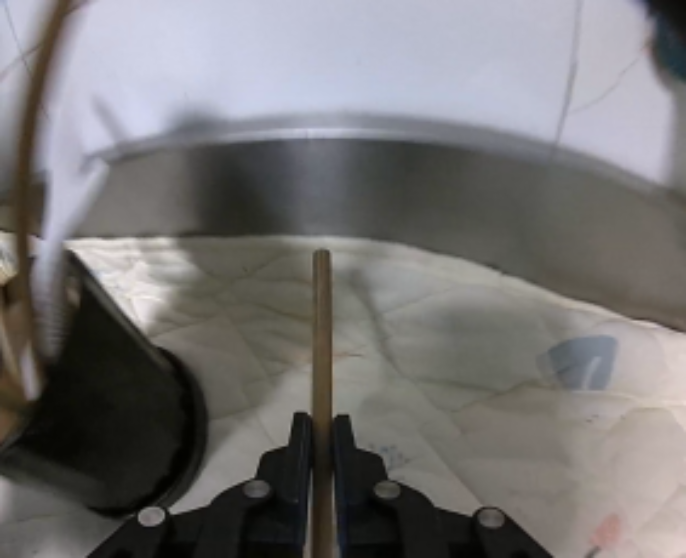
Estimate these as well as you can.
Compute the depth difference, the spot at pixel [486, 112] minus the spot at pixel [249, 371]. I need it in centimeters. -4.6 centimeters
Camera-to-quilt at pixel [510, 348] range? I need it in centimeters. 16.2 centimeters
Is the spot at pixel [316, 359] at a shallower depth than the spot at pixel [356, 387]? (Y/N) Y
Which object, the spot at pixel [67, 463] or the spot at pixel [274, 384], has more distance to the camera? the spot at pixel [274, 384]
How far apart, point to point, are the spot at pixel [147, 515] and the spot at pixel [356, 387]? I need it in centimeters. 13.3 centimeters
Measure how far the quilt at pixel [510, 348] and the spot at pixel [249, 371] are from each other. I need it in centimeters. 14.8 centimeters
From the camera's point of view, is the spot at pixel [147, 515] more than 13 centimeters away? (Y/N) N
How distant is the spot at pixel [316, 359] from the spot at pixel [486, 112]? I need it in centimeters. 13.9 centimeters
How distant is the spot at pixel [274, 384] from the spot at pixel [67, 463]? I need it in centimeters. 11.9 centimeters
